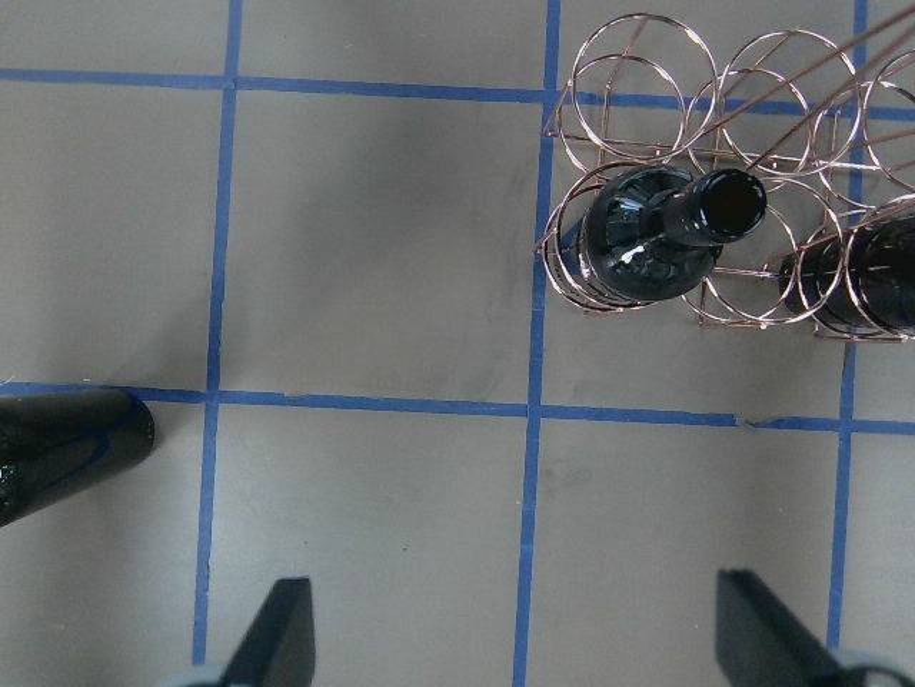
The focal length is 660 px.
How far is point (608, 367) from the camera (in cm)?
50.1
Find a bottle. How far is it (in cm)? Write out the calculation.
Position in the image: (655, 229)
Edge pixels: (670, 168), (670, 298)
Size in the image = 298 - 168 = 130 px
True size ≈ 6.5 cm
Distance from the camera = focal length × true size / size in the image = 660 × 6.5 / 130 = 33.0 cm
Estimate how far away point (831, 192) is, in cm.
49.6
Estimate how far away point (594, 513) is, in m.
0.502
